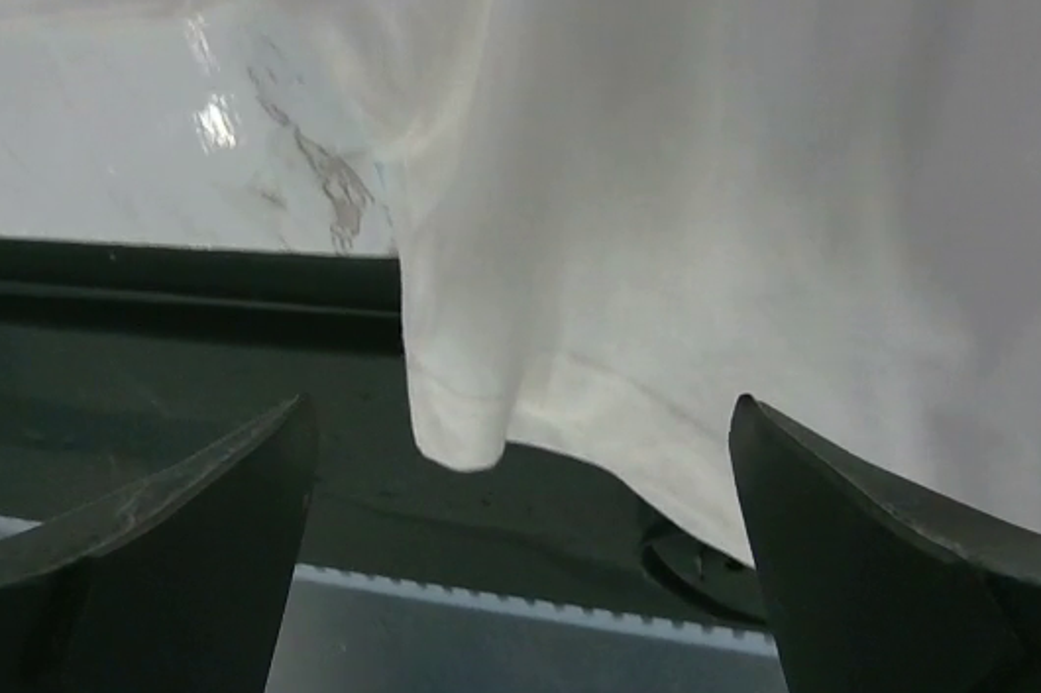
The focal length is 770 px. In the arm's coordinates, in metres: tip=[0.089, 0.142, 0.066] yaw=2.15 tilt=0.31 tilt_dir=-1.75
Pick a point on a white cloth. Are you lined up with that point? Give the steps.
White cloth: pixel (780, 118)
Where the gripper would land: (572, 259)
Gap right in the image ≈ 0.043 m
Gap up in the image ≈ 0.041 m
Image right, in the arm's axes = (cos(yaw), sin(yaw)) = (cos(2.15), sin(2.15)) = (-0.547, 0.837)
Image up, in the arm's axes = (-sin(yaw), cos(yaw)) = (-0.837, -0.547)
Move = gap right × image right + gap up × image up = 0.043 × (-0.547, 0.837) + 0.041 × (-0.837, -0.547) = (-0.058, 0.014) m
Goal = tip + move = (0.089, 0.142) + (-0.058, 0.014) = (0.031, 0.156) m
Distance to move = √((-0.058)² + 0.014²) = 0.060 m
Lined up (within 0.02 m)? 0.060 ≥ 0.02, so no
